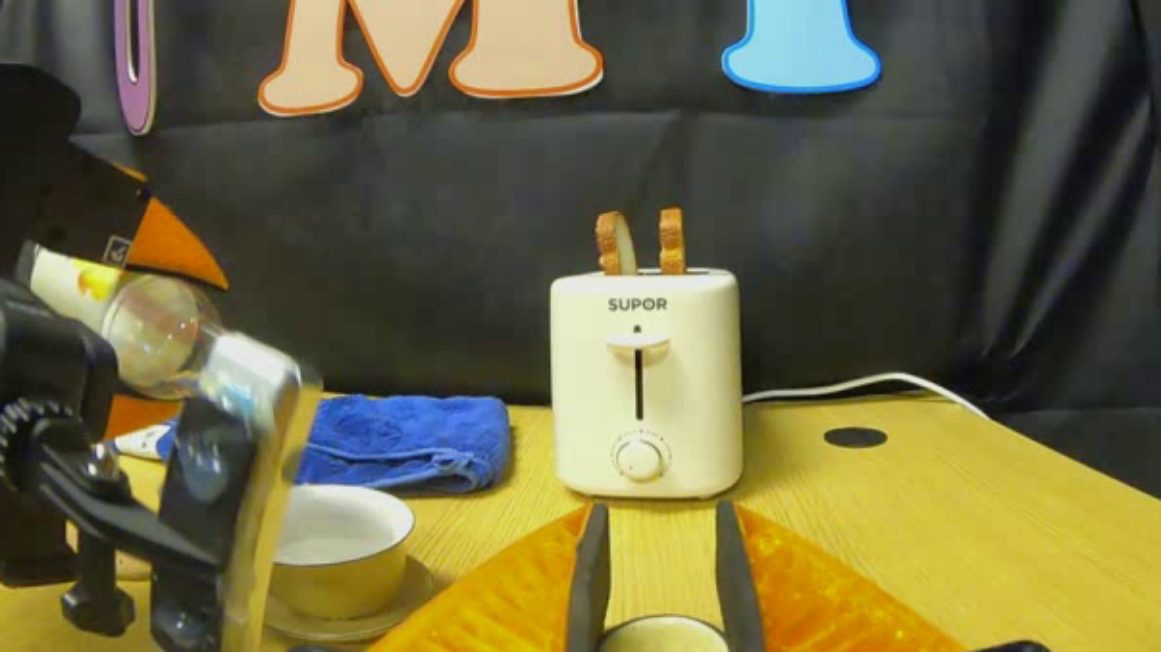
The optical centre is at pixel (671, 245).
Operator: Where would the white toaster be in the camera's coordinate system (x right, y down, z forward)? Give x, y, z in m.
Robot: (-0.015, 0.100, 0.387)
